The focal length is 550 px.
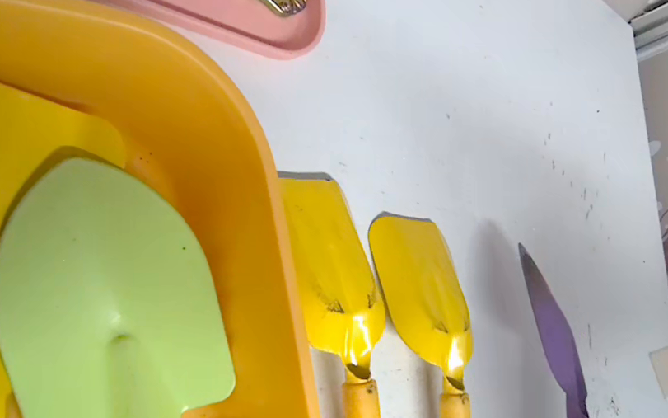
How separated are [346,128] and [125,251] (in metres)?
0.161

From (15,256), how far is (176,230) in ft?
0.171

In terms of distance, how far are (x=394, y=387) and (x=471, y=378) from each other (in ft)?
0.237

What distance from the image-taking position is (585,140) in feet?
1.788

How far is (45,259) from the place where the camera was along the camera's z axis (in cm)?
18.3

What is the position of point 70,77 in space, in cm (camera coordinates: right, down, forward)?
(-8.7, -4.0, 19.4)

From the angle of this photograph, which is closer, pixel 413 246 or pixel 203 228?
pixel 203 228

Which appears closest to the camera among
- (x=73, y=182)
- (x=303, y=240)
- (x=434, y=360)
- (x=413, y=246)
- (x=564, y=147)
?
(x=73, y=182)

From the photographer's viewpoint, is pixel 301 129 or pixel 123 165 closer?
pixel 123 165

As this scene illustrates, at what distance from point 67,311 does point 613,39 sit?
0.658 meters

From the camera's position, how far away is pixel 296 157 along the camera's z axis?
0.295 meters

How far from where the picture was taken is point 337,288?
10.25 inches

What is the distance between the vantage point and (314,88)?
316 mm

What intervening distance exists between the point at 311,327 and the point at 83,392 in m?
0.096

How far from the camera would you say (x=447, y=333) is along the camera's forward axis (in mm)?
302

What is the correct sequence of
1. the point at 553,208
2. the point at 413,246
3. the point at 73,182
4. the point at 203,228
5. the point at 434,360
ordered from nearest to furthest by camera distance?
the point at 73,182
the point at 203,228
the point at 434,360
the point at 413,246
the point at 553,208

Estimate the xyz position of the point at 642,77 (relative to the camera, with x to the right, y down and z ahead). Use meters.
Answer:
(0.424, -0.165, 0.761)

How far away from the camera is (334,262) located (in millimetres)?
266

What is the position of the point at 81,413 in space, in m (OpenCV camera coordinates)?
(-0.088, 0.067, 0.192)

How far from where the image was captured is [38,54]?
182 millimetres

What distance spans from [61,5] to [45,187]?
5.2cm

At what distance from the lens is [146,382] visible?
0.200 metres

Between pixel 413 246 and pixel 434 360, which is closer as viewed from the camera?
pixel 434 360
